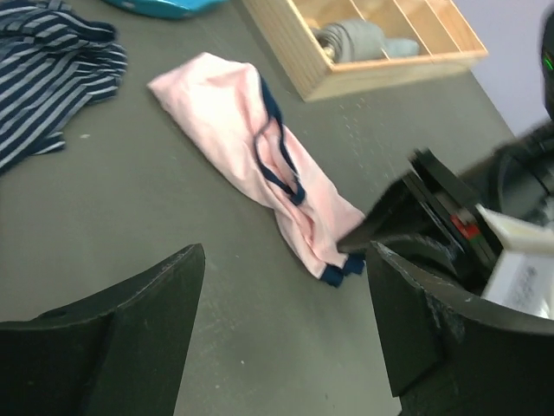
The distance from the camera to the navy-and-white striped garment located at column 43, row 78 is 0.213 m.
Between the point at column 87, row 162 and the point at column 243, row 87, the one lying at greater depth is the point at column 243, row 87.
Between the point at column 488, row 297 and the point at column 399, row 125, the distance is 0.329 m.
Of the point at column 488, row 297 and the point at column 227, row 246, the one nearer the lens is the point at column 488, row 297.
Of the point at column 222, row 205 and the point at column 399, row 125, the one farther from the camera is the point at column 399, row 125.
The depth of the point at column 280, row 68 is 0.360 m.
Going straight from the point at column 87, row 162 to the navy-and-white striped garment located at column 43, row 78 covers 0.058 m.
